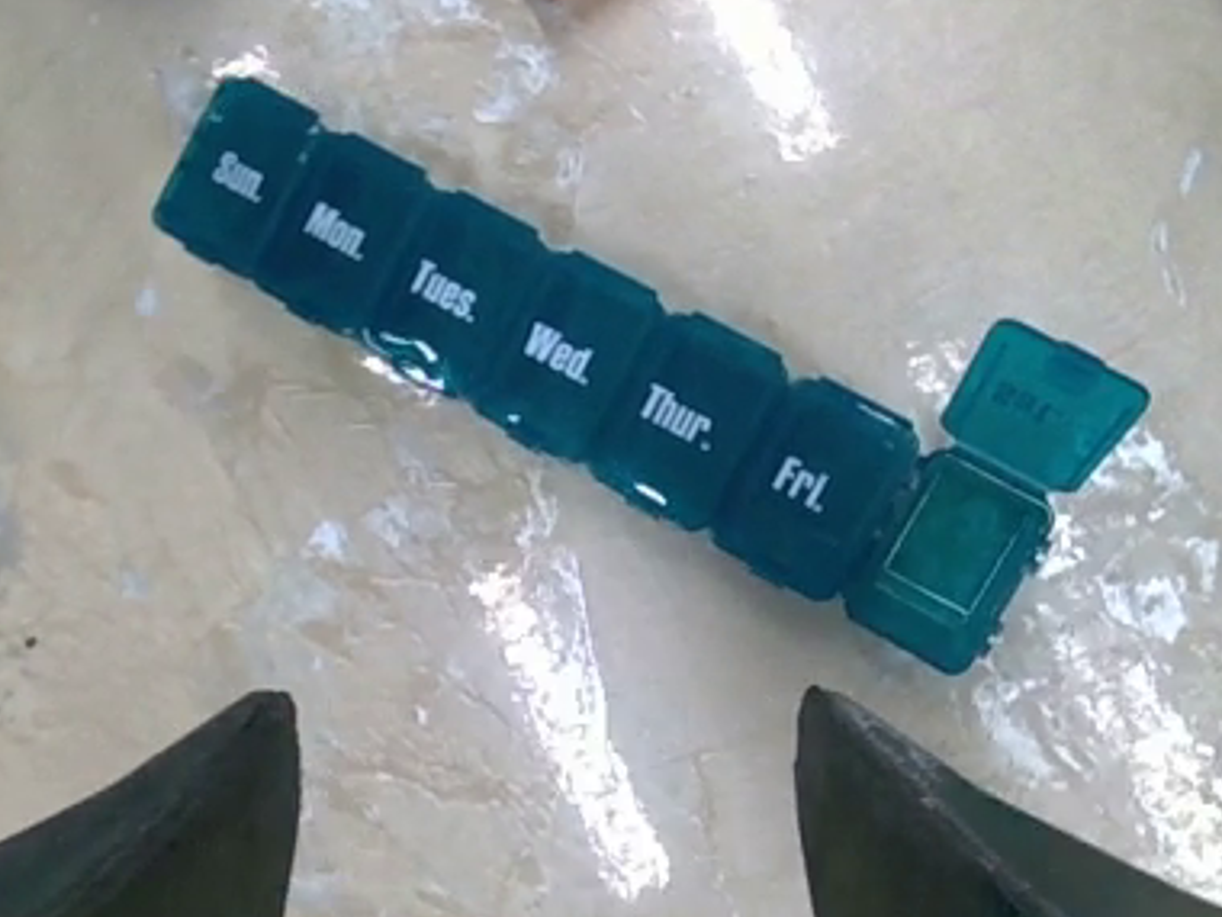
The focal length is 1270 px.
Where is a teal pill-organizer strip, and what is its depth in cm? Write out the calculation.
Pixel: (808, 481)
Opposite edges: (212, 95), (1049, 529)
Span in the image = √((1049 − 212)² + (529 − 95)²) = 943 px
Real span ≈ 20.0 cm
Depth = focal length × real span / span in the image = 1270 × 20.0 / 943 = 26.9 cm
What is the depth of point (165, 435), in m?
0.310
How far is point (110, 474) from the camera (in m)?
0.314
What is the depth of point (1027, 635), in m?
0.262
